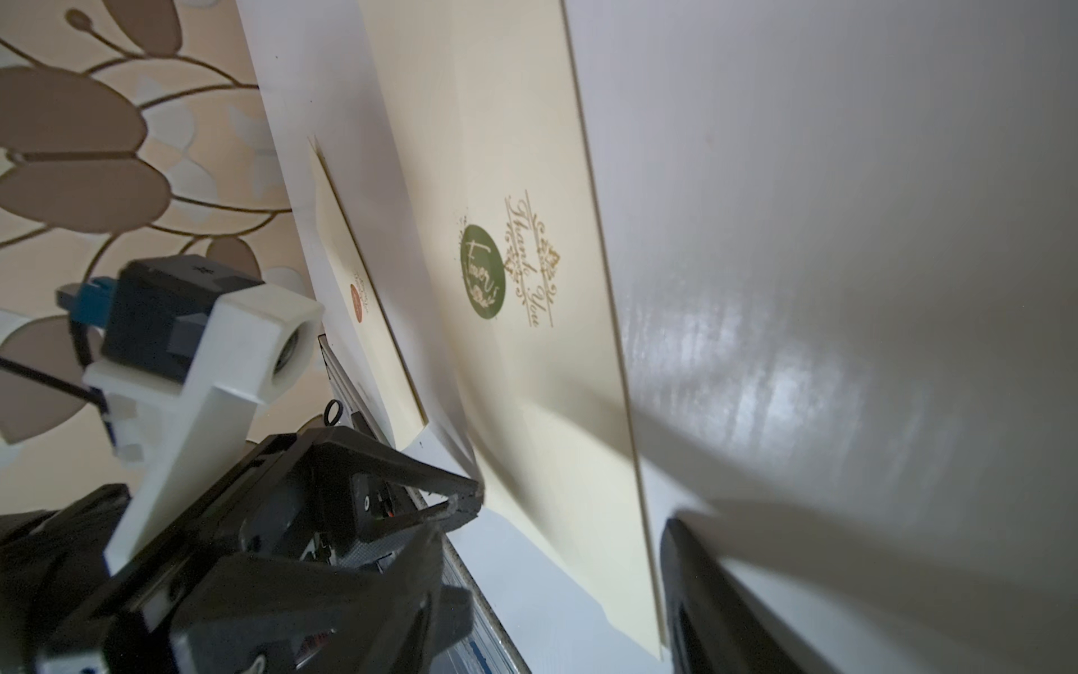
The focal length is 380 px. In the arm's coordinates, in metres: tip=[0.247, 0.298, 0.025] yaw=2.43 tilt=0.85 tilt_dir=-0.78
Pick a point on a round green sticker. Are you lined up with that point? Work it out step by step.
Round green sticker: at (480, 258)
Where the gripper would land if lowered vertically: (615, 491)
Gap right in the picture ~ -0.064 m
Gap up in the picture ~ 0.053 m
Picture right, in the arm's axes = (cos(yaw), sin(yaw)) = (cos(2.43), sin(2.43)) = (-0.757, 0.653)
Picture up, in the arm's axes = (-sin(yaw), cos(yaw)) = (-0.653, -0.757)
Move = gap right * picture right + gap up * picture up = -0.064 * (-0.757, 0.653) + 0.053 * (-0.653, -0.757) = (0.014, -0.082) m
Goal = tip + move = (0.247, 0.298) + (0.014, -0.082) = (0.261, 0.216) m
Distance to move = sqrt(0.014**2 + (-0.082)**2) = 0.083 m
Lined up (within 0.02 m)? 0.083 >= 0.02, so no
